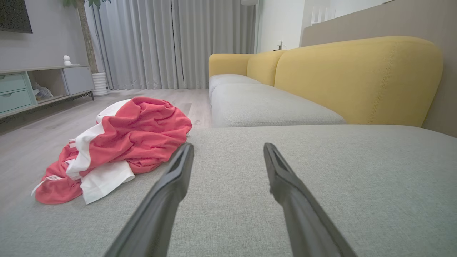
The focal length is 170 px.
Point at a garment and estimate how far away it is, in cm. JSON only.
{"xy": [137, 135], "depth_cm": 29.2}
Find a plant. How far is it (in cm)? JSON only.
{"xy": [89, 49], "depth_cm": 266.1}
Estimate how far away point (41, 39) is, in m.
2.001
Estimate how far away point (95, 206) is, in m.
0.229
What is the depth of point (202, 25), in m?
3.351
